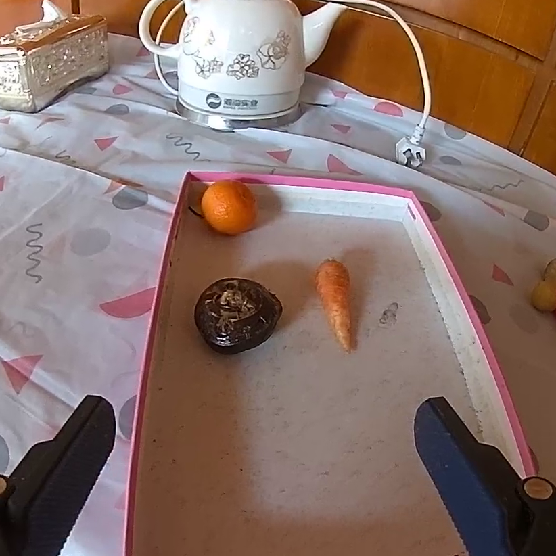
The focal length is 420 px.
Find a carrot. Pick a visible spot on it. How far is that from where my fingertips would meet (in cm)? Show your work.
Where the fingertips would meet: at (262, 392), depth ≈ 13.1 cm
Carrot: at (337, 302), depth ≈ 24.7 cm
Forward = object depth - fingertip depth = 24.7 - 13.1 = 11.6 cm
Right of the fingertips ≈ 4.4 cm
Down from the fingertips ≈ -2.4 cm
Distance = √(forward² + right² + down²) = √(11.6² + 4.4² + (-2.4)²) = 12.6 cm
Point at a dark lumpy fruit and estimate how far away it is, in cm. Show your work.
Location: (237, 315)
Edge pixels: (202, 291), (266, 340)
Apparent size = √((266 - 202)² + (340 - 291)²) = 81 px
Actual size ≈ 4.4 cm
Distance from the camera = focal length × actual size / apparent size = 420 × 4.4 / 81 = 22.8 cm
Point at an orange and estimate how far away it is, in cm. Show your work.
Location: (228, 207)
Edge pixels: (207, 186), (251, 228)
Apparent size = √((251 - 207)² + (228 - 186)²) = 61 px
Actual size ≈ 4.3 cm
Distance from the camera = focal length × actual size / apparent size = 420 × 4.3 / 61 = 29.6 cm
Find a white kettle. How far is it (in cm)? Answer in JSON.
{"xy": [241, 67], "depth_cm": 38.4}
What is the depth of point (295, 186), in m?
0.321
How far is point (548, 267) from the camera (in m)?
0.316
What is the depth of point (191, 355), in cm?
22.4
